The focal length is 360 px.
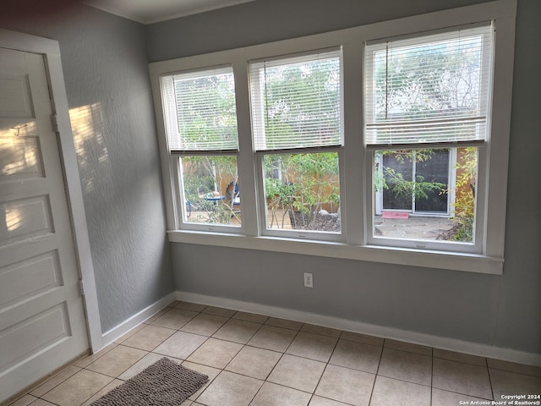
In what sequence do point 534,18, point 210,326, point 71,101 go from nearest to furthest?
1. point 534,18
2. point 71,101
3. point 210,326

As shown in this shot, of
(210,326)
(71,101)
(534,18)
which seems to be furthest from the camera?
(210,326)

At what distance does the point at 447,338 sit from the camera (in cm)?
244

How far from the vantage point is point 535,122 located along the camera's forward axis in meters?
2.03

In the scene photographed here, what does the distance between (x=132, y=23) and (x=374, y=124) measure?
207cm

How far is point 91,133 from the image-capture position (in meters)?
2.56

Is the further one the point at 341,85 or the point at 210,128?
the point at 210,128

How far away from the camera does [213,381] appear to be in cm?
225

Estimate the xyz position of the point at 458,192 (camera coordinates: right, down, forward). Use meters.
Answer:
(1.21, -0.07, 2.32)

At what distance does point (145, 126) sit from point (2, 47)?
3.65 ft

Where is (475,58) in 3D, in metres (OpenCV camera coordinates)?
(1.21, -0.85, 2.12)

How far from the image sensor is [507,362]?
7.48ft

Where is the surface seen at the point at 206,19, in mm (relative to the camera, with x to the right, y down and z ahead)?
(-492, -1419, 2789)

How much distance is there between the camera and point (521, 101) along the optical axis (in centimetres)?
204

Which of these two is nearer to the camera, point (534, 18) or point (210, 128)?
point (534, 18)

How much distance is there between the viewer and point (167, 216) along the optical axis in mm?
3271

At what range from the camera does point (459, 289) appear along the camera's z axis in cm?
236

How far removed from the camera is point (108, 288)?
8.95 ft

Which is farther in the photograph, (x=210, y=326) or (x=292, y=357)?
(x=210, y=326)

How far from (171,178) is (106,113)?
30.1 inches

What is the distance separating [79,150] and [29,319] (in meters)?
1.12

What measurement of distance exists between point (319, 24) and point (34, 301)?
2567mm

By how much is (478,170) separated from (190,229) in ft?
7.56
